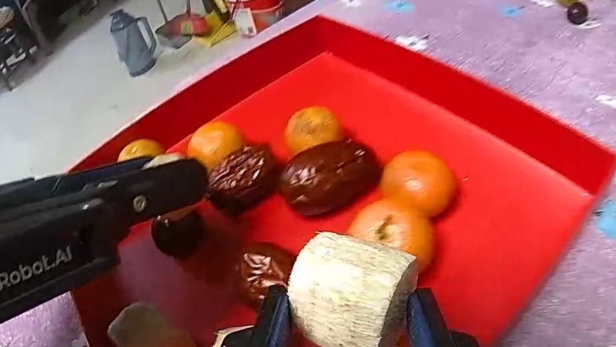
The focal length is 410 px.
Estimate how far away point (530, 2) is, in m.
0.339
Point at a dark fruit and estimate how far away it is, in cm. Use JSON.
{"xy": [576, 13], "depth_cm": 30.2}
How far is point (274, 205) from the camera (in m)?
0.218
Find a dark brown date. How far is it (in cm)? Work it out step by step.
Position in the image: (324, 178)
Endpoints: (282, 196), (375, 156)
Apparent span = √((375 - 282)² + (196 - 156)²) = 101 px
True span ≈ 5.0 cm
Depth = focal length × true span / apparent span = 410 × 5.0 / 101 = 20.3 cm
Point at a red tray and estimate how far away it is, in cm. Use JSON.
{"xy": [531, 178], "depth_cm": 20.5}
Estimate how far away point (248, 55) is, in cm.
27.0
